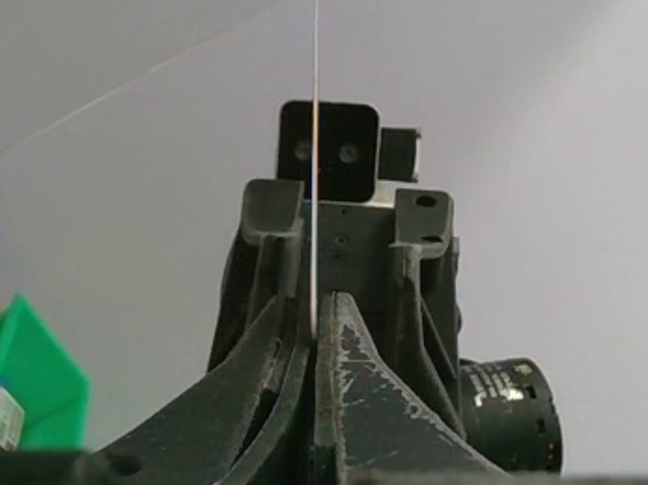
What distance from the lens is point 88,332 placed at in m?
0.904

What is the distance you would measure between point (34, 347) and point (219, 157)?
296 mm

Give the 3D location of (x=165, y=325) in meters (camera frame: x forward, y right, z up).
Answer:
(0.892, -0.171, -0.088)

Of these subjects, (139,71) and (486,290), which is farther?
(139,71)

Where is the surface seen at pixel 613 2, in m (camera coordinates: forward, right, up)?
(0.940, 0.353, 0.292)

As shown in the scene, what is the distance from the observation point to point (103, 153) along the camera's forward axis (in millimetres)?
963

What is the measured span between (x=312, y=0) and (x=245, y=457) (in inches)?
37.54

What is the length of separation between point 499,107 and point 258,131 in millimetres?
283

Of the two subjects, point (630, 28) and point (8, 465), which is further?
point (630, 28)

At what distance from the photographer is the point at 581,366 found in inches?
33.44

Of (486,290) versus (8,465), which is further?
(486,290)

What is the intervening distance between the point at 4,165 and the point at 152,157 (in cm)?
18.6

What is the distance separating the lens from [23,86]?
0.895 metres

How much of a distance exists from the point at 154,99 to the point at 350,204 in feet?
2.374

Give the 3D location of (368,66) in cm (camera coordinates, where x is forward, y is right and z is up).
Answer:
(94.6, 5.4, 21.2)

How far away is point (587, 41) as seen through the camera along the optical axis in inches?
36.61

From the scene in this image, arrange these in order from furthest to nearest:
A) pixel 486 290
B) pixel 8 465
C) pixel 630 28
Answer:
pixel 630 28
pixel 486 290
pixel 8 465

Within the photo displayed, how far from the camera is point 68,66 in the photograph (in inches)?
35.39

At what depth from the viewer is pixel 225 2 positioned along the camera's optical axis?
36.70 inches

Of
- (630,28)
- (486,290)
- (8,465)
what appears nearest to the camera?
(8,465)

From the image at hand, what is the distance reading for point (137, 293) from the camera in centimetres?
90.7

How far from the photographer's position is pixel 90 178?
95.6 cm

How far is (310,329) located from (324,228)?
170 millimetres
